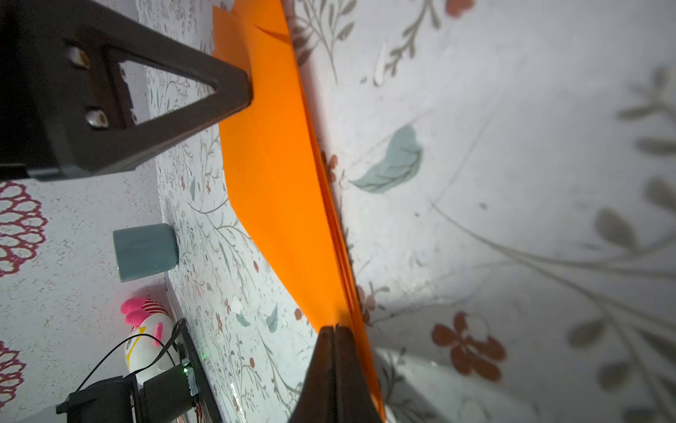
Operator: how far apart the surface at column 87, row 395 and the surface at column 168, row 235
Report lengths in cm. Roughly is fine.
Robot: Approx. 20 cm
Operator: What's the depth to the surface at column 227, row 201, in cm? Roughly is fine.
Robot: Approx. 18 cm
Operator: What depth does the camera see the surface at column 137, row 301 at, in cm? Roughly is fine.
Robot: Approx. 54 cm
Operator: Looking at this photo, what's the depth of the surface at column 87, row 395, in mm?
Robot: Approx. 276 mm
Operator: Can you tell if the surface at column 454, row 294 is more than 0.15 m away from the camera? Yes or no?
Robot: No
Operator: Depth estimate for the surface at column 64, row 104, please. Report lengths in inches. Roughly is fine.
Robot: Approx. 3 in
